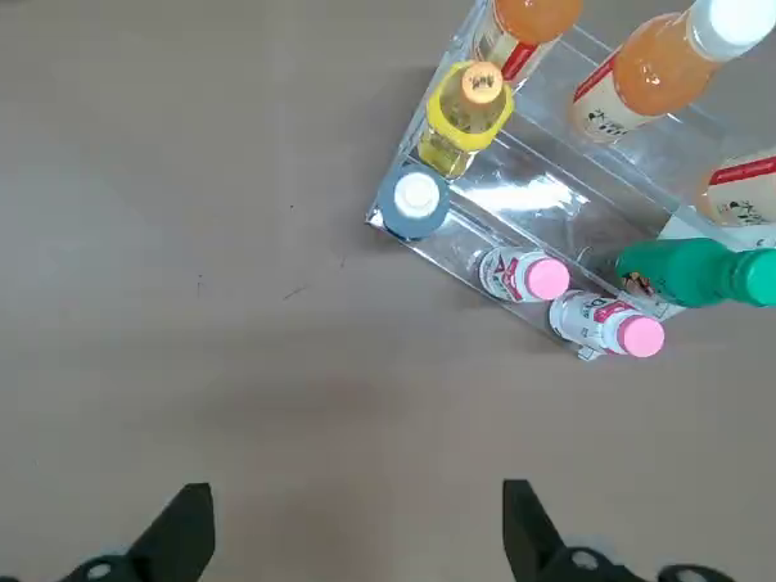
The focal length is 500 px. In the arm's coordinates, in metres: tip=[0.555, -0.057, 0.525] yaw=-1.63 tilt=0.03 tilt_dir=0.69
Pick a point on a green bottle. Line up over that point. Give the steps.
Green bottle: at (702, 273)
Spot straight below the gripper: (391, 314)
Gap right in the picture ≈ 0.273 m
Gap up in the picture ≈ 0.058 m
Picture right, in the arm's axes = (cos(yaw), sin(yaw)) = (cos(-1.63), sin(-1.63)) = (-0.059, -0.998)
Picture up, in the arm's axes = (-sin(yaw), cos(yaw)) = (0.998, -0.059)
Move = gap right × picture right + gap up × picture up = 0.273 × (-0.059, -0.998) + 0.058 × (0.998, -0.059) = (0.042, -0.276) m
Goal = tip + move = (0.555, -0.057) + (0.042, -0.276) = (0.597, -0.333) m
Distance to move = √(0.042² + (-0.276)²) = 0.279 m
Lined up before moving (within 0.02 m)? 0.279 ≥ 0.02, so no
